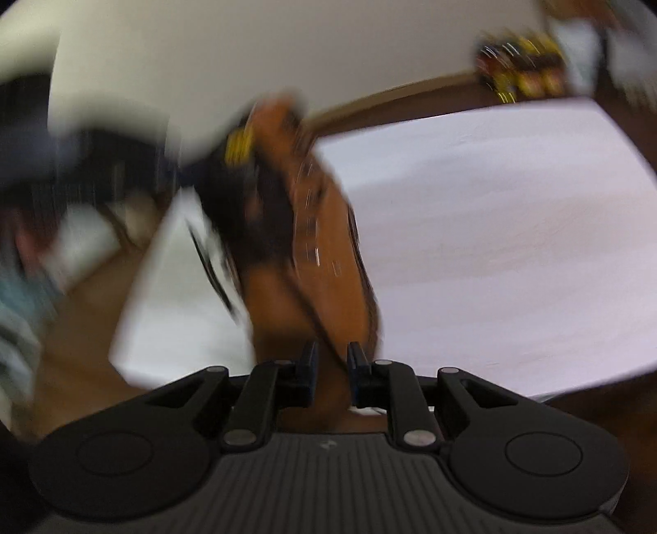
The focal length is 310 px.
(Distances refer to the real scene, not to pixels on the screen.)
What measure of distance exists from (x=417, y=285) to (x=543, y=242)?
0.13 meters

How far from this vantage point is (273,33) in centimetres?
118.3

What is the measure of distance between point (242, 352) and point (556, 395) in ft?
0.94

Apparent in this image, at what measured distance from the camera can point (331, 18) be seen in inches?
44.43

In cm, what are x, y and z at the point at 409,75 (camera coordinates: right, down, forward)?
(43.3, -115.4, 141.7)

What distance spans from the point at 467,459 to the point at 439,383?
36mm

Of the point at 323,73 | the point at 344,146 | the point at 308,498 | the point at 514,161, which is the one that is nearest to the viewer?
the point at 308,498

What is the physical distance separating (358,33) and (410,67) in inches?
14.22

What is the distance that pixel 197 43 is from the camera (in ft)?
3.81

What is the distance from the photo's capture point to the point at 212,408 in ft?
0.22

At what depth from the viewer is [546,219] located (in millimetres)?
239

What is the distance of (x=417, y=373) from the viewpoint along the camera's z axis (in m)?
0.22

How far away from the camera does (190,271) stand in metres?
0.40

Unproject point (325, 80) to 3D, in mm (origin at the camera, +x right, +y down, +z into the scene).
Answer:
(-41, -1116, 1454)

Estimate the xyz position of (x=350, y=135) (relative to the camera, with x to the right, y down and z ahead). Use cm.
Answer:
(2.5, -21.1, 41.6)

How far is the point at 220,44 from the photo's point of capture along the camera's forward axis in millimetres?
1193

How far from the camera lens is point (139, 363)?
0.35 m

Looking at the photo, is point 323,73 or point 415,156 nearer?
point 415,156

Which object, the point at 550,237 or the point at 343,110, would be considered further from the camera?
the point at 343,110

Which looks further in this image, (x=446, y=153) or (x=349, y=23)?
(x=349, y=23)

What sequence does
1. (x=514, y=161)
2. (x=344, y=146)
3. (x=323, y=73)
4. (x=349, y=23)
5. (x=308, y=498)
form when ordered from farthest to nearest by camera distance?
(x=323, y=73) → (x=349, y=23) → (x=344, y=146) → (x=514, y=161) → (x=308, y=498)

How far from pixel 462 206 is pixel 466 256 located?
0.199ft

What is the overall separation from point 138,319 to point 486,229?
473 millimetres
